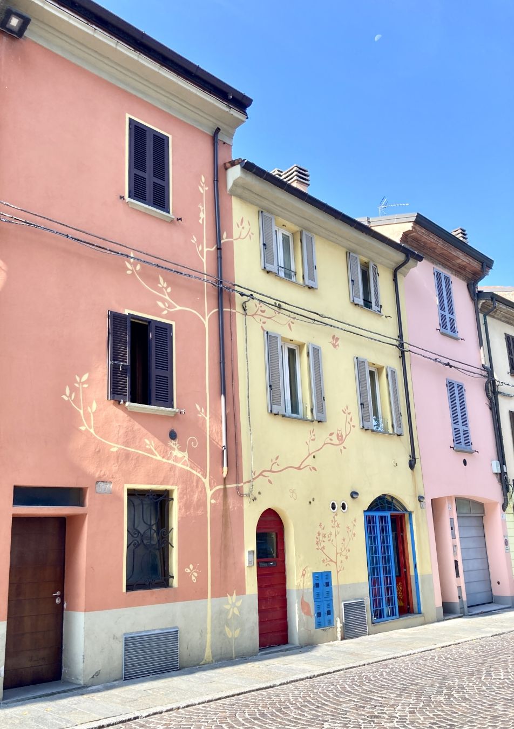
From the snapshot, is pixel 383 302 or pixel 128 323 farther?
pixel 383 302

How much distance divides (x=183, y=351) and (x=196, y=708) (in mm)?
5455

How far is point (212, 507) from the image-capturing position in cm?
1105

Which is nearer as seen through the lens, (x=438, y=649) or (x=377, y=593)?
(x=438, y=649)

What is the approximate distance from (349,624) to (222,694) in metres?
5.32

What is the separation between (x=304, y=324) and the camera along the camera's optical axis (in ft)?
45.3

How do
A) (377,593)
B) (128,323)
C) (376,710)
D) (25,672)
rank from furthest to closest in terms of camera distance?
1. (377,593)
2. (128,323)
3. (25,672)
4. (376,710)

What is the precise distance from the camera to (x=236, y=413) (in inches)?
465

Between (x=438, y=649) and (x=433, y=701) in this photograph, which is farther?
(x=438, y=649)

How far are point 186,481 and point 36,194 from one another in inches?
193

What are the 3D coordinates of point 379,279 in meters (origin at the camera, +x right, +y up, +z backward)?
(3.01, 2.08, -16.55)

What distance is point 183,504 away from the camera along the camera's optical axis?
34.8 feet

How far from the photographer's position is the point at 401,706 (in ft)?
24.7

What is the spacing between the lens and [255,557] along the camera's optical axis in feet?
38.2

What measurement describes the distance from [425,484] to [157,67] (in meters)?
10.9

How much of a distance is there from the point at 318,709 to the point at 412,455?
355 inches

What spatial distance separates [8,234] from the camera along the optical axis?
9.29 m

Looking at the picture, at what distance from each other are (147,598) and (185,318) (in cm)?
451

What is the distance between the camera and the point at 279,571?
485 inches

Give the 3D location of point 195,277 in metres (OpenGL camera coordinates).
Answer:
(-1.07, 1.51, -11.70)

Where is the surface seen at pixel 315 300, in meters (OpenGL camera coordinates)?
(1.24, 1.36, -14.27)

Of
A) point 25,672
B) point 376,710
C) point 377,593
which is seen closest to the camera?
point 376,710

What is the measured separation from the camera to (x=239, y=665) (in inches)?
405
